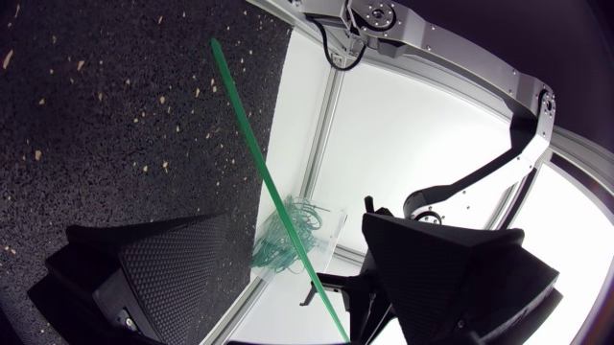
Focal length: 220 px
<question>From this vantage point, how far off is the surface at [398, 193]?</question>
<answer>694 millimetres</answer>
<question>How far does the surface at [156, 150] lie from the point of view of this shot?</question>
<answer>152 millimetres</answer>
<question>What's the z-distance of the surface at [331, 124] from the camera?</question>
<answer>683 millimetres</answer>
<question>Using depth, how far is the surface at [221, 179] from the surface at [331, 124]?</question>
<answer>490 millimetres</answer>
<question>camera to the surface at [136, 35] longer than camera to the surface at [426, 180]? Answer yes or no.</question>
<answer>No</answer>
